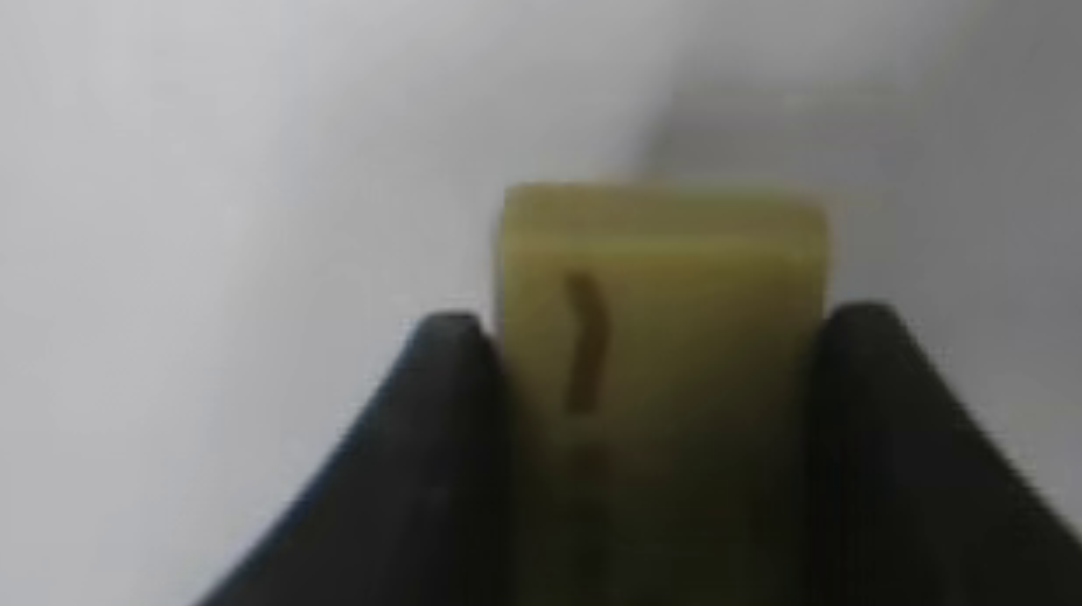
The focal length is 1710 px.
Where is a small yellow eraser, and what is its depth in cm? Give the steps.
Position in the image: (663, 432)
Opposite edges: (516, 440), (799, 450)
Size in the image = sqrt((799 - 516)^2 + (450 - 440)^2) = 283 px
Real size ≈ 1.8 cm
Depth = focal length * real size / size in the image = 1710 * 1.8 / 283 = 10.9 cm
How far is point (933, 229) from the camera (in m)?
0.151
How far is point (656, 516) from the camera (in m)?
0.107
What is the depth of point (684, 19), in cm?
14.5
